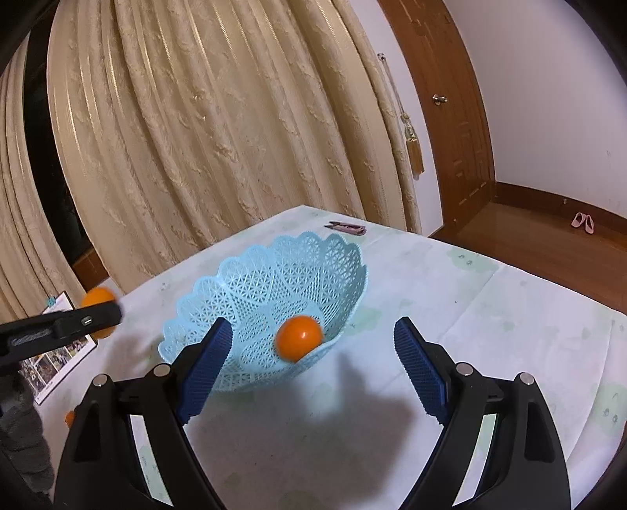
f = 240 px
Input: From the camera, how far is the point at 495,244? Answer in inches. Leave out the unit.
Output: 51.8
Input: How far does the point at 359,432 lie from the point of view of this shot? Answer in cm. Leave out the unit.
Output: 12.6
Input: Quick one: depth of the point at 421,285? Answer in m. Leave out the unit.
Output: 0.227
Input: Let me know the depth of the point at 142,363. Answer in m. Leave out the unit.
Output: 0.257
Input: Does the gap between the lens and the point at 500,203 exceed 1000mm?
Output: yep
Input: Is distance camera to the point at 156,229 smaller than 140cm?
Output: yep
